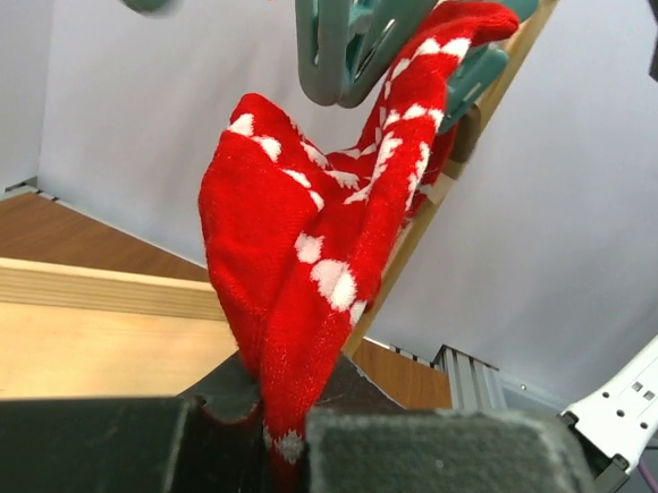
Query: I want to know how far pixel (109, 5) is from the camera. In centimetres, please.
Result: Approx. 60.9 centimeters.
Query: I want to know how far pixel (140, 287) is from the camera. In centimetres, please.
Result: Approx. 51.2 centimeters.
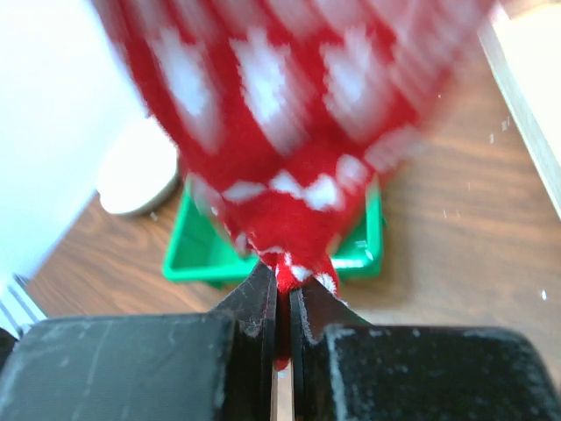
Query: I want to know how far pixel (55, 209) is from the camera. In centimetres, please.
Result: Approx. 67.4 centimeters.
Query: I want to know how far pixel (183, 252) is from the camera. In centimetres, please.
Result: Approx. 41.1 centimeters.
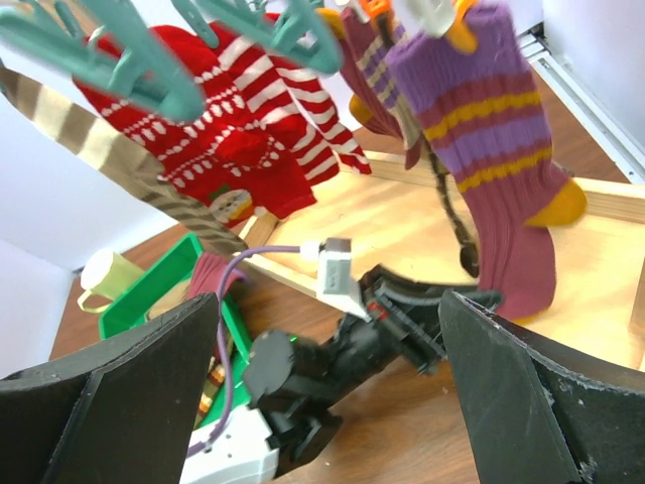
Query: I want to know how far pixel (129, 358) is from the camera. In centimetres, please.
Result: Approx. 8.4 centimeters.
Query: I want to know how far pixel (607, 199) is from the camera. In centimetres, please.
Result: Approx. 42.6 centimeters.
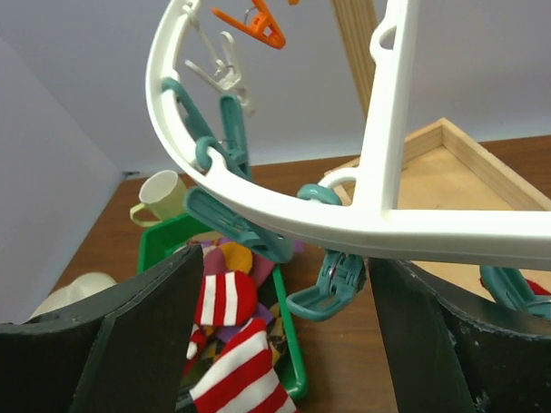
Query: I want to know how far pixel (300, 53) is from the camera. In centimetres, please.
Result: Approx. 61.4 centimeters.
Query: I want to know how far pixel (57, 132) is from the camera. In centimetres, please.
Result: Approx. 83.9 centimeters.
